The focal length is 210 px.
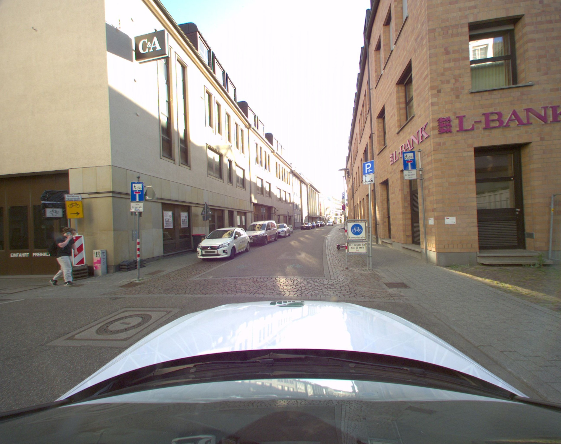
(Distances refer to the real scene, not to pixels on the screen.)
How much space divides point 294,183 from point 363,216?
978 inches

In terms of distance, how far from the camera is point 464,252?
6.43 metres

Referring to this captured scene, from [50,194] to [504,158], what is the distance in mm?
17278

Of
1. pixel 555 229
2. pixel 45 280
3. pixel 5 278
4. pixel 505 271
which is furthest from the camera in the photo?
pixel 5 278

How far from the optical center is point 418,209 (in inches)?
299

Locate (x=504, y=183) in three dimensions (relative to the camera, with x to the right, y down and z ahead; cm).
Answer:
(698, -116, 666)

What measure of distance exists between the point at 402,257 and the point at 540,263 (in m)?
3.54

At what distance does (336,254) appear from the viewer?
9768mm

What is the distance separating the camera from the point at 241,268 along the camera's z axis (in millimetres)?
7549

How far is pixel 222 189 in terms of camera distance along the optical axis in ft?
54.2

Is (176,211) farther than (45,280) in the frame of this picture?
Yes

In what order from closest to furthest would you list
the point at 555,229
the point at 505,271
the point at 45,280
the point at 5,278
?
the point at 505,271, the point at 555,229, the point at 45,280, the point at 5,278

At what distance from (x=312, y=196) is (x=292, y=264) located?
58.8 meters

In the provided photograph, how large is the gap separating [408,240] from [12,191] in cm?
1715

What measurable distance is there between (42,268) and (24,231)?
391cm

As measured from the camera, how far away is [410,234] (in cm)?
912

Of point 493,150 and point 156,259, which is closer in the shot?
point 493,150

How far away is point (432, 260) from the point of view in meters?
6.87

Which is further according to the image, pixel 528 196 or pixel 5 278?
pixel 5 278

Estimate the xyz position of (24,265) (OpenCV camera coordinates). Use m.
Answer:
(-11.05, 1.89, 8.93)

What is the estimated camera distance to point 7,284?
24.1 ft

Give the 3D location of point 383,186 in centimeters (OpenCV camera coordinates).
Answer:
(572, -193, 1211)

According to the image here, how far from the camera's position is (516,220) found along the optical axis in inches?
257
